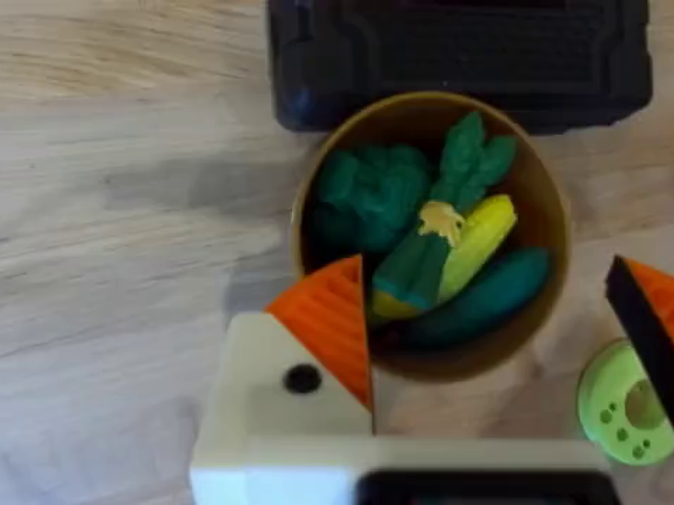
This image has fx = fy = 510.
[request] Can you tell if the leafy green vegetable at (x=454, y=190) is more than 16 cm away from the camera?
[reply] Yes.
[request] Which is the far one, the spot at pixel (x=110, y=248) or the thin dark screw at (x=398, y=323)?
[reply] No thin dark screw in view, so I can't say.
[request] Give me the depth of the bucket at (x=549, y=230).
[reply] 25.7 cm.
